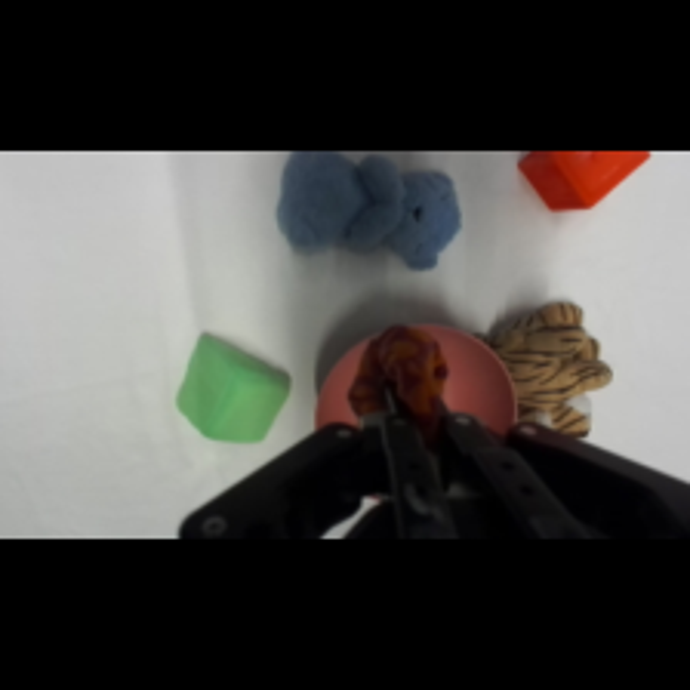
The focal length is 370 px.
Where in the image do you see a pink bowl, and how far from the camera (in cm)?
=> (485, 386), 34.5 cm
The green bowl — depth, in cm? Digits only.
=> no green bowl in this image
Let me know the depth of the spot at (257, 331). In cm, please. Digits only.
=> 36.3
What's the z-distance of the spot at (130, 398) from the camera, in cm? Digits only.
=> 37.9
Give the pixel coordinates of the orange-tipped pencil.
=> no orange-tipped pencil in this image
